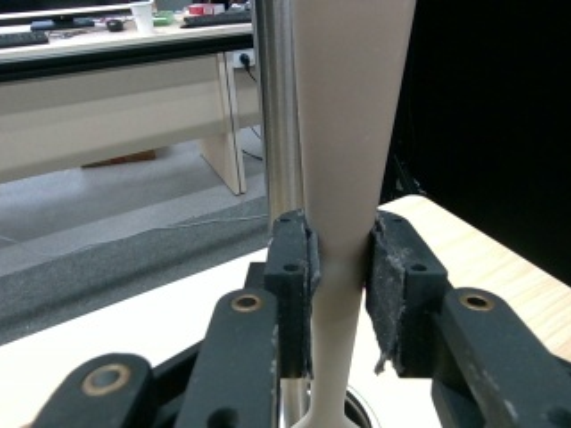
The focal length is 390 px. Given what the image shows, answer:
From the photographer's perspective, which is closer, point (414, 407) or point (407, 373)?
point (407, 373)

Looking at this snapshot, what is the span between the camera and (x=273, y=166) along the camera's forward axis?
0.182 m

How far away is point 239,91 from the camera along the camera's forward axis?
1.701m

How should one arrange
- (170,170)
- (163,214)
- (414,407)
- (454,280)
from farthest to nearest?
1. (170,170)
2. (163,214)
3. (454,280)
4. (414,407)

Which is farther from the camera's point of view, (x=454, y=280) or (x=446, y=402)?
(x=454, y=280)

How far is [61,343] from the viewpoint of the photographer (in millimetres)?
426

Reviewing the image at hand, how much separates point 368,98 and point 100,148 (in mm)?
1645

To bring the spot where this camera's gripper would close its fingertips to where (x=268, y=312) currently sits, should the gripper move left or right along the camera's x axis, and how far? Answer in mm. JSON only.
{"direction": "left", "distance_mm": 19}

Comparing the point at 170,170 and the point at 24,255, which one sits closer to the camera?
the point at 24,255

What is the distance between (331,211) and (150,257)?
5.249 ft

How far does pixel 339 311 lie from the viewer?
0.375ft

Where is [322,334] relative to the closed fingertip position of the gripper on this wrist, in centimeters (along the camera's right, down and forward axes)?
(-0.4, 3.1, 1.0)

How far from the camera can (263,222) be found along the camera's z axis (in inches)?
69.86

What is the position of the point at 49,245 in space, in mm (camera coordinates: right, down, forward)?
(-985, 130, 1667)

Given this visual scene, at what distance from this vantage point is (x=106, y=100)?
145.9cm

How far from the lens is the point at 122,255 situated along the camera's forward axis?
159.9cm

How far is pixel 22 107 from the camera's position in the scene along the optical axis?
1.342 metres

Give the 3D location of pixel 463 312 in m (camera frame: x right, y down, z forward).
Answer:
(0.032, 0.018, 0.067)

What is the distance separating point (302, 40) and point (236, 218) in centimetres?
173.9

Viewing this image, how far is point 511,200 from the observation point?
1023 mm

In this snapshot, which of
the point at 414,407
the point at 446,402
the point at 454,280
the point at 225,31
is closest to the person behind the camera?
the point at 446,402

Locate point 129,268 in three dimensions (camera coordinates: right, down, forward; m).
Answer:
(-0.604, 0.212, 1.539)

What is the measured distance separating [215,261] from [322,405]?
1.439 metres

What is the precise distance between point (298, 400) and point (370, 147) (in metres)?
0.224

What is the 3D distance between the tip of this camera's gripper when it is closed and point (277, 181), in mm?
78

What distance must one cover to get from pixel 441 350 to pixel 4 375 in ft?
1.531

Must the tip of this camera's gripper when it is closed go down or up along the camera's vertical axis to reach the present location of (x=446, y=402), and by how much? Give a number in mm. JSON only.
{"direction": "down", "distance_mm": 27}
